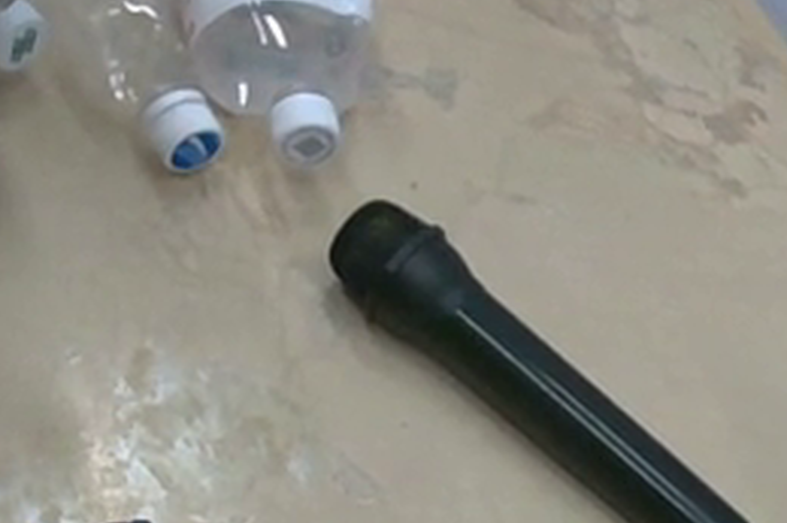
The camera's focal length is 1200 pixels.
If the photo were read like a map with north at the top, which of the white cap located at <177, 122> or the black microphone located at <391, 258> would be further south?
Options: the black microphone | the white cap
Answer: the black microphone
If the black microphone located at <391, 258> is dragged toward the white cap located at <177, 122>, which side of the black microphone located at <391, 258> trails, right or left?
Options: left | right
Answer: right
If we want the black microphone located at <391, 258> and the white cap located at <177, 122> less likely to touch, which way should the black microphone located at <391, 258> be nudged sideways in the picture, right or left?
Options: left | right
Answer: right
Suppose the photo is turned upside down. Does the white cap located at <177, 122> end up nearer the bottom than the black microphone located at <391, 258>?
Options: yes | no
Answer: yes
